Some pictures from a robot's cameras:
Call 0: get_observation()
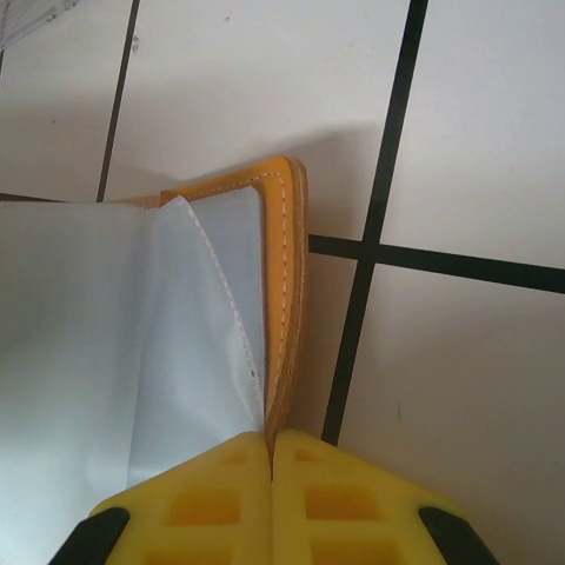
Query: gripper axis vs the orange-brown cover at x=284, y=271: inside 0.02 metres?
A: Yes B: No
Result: B
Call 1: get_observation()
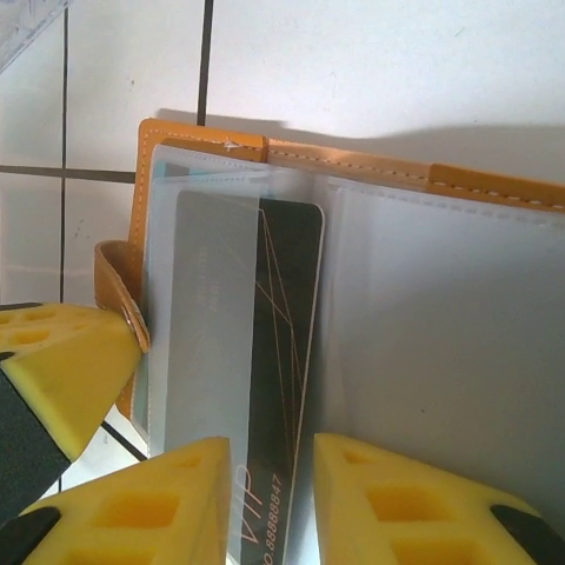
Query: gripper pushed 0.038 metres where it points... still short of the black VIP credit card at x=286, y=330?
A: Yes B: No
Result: B
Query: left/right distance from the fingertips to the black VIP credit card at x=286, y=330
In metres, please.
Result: right 0.003 metres
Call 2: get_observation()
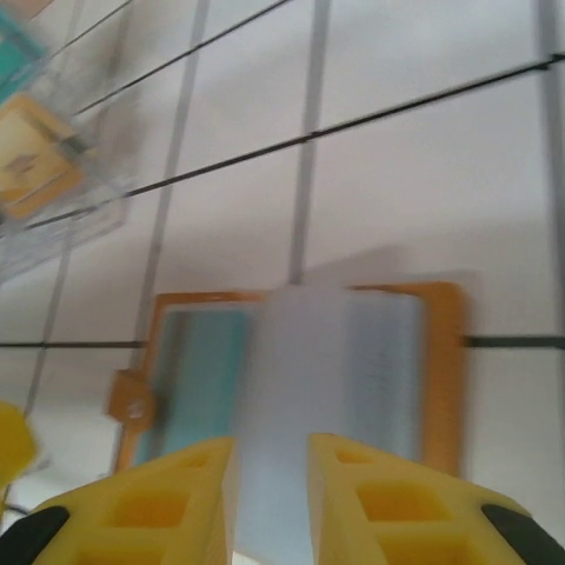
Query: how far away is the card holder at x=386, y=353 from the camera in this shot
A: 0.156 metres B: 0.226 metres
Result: A
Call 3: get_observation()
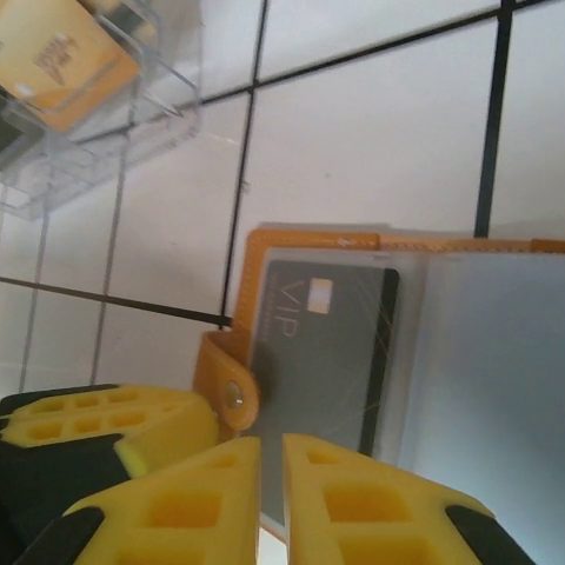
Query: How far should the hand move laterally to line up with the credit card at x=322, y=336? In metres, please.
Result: right 0.017 metres
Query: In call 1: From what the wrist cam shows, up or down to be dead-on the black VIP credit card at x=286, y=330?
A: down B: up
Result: B
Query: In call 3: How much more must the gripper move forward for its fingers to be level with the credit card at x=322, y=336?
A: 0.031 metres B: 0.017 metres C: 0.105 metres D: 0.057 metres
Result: D
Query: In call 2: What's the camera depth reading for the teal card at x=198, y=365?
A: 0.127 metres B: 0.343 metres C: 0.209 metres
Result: C
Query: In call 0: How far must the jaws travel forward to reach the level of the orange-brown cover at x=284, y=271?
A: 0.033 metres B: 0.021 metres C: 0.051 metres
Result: B
